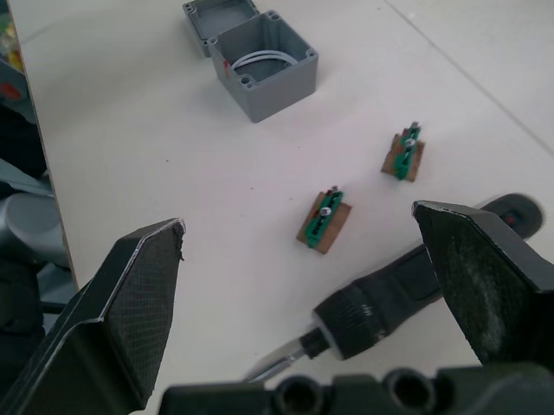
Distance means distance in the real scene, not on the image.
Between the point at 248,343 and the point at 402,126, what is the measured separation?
21.7 centimetres

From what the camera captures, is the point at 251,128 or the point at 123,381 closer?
the point at 123,381

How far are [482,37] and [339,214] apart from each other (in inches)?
10.24

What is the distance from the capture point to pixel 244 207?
0.270 m

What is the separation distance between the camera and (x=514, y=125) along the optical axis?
293 millimetres

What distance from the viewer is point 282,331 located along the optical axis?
0.227 metres

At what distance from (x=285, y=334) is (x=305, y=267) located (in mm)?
48

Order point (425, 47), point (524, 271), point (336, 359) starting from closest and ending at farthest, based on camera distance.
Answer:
1. point (524, 271)
2. point (336, 359)
3. point (425, 47)

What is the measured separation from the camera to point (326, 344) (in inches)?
8.08

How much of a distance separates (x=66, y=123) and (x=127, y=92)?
0.209 feet

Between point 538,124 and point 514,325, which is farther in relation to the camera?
point 538,124

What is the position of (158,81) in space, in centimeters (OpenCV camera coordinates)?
(-11.7, -12.0, 33.5)

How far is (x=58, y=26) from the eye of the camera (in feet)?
1.247

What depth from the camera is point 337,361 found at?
217 mm

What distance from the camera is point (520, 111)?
0.300 m

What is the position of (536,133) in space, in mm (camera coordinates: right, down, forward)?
(223, -60, 288)

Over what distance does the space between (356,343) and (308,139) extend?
17.3cm

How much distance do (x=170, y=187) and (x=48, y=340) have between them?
0.767 ft

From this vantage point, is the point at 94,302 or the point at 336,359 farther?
the point at 336,359

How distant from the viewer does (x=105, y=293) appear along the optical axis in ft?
0.207

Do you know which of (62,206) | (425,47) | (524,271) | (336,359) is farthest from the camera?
(425,47)

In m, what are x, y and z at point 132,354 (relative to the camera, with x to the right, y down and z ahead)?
(-0.029, 0.030, 0.066)

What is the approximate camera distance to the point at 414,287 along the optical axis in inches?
8.04
